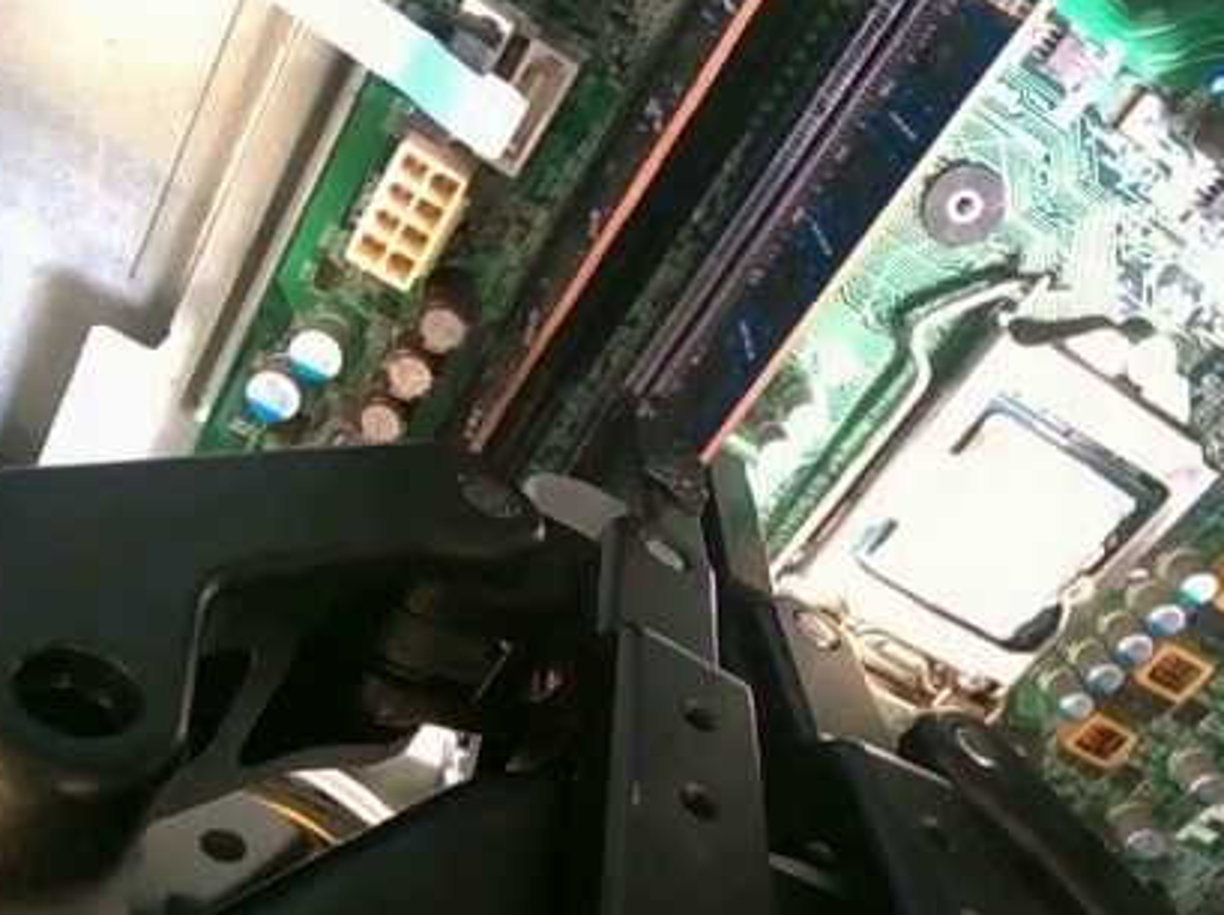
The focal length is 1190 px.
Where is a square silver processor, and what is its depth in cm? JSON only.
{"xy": [1021, 497], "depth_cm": 18.9}
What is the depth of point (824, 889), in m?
0.090
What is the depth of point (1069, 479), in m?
0.187
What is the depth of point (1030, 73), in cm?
15.9
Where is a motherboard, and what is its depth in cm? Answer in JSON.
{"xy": [1141, 384], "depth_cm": 18.1}
